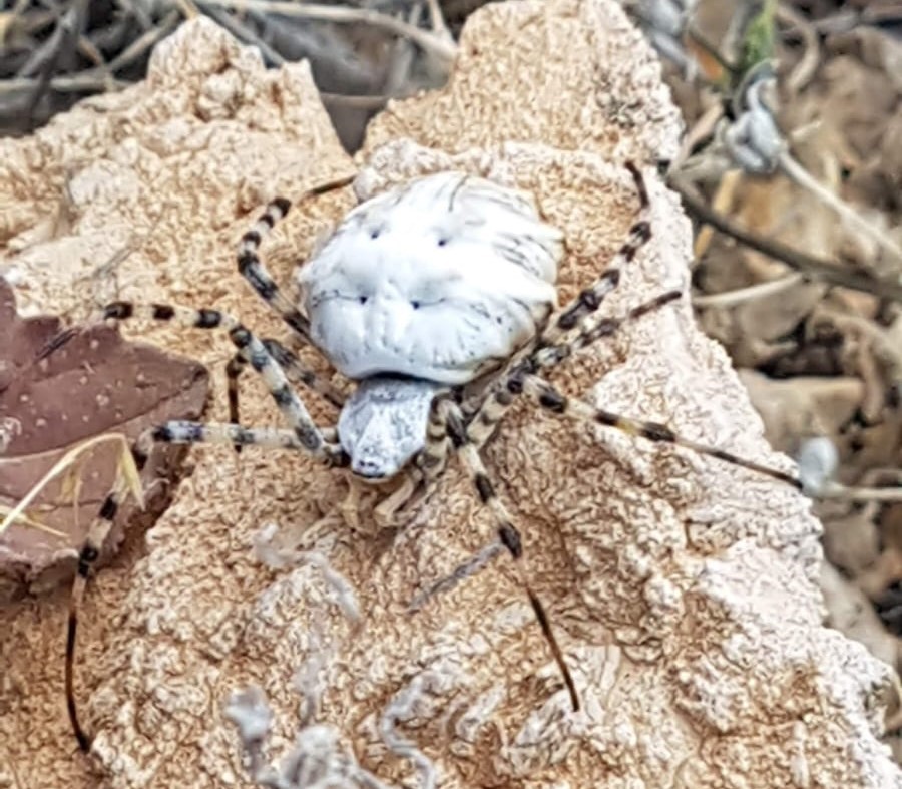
**the white spider located at (412, 350), width
1) 0.5in
2) 0.9in
3) 1.4in
4) 2.3in**
3

**What distance is the white spider located at (412, 350) from the camera at?
1) 39.5in
2) 20.5in
3) 5.5in
4) 10.6in**
3

